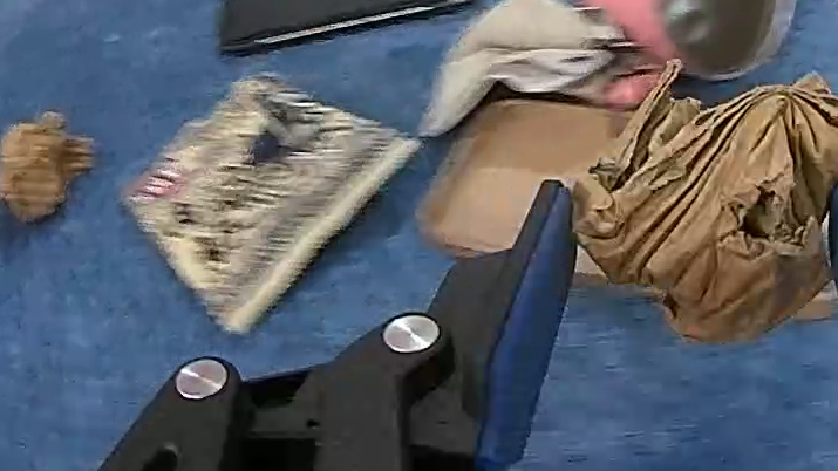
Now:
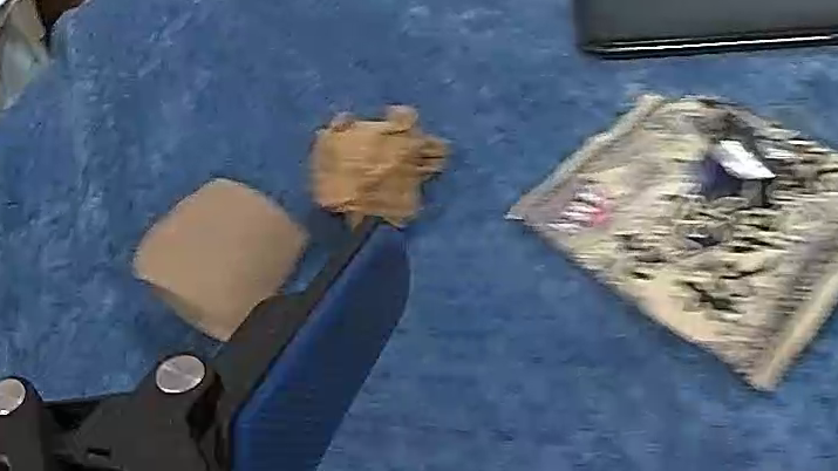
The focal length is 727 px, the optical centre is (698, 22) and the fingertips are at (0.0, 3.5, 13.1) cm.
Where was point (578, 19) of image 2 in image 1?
[222, 23]
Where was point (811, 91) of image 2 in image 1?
[400, 61]
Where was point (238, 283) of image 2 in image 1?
out of view
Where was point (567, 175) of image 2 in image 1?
[162, 156]
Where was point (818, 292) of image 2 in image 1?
[294, 244]
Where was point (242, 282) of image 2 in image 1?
out of view
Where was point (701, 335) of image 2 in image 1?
[198, 283]
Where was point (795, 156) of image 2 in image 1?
[300, 118]
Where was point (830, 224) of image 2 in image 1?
[317, 179]
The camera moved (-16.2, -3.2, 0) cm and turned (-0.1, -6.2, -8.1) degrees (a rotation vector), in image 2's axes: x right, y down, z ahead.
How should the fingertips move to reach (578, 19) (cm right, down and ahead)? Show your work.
In image 1: (222, 23)
Lens distortion: too large to triangulate
Depth ≈ 36.4 cm
Right of the camera = (x - centre x) * depth / focal length = (578 - 698) * 36.4 / 727 = -6.0 cm
Down from the camera = (y - centre y) * depth / focal length = (19 - 22) * 36.4 / 727 = -0.2 cm
From the fingertips = (right, down, depth) - fingertips = (-6.0, -0.2, 36.4) - (0.0, 3.5, 13.1) = (-6.0, -3.7, 23.3) cm
Is that point where the fingertips would close? no
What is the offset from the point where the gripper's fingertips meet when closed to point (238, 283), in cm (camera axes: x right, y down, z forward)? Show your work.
In image 1: out of view, so can't triangulate
Depth ≈ 20.0 cm
Right of the camera ≈ -15.8 cm
Down from the camera ≈ 8.9 cm
From the fingertips = (right, down, depth) - fingertips = (-15.8, 8.9, 20.0) - (0.0, 3.5, 13.1) = (-15.8, 5.4, 6.9) cm
Is that point where the fingertips would close? no
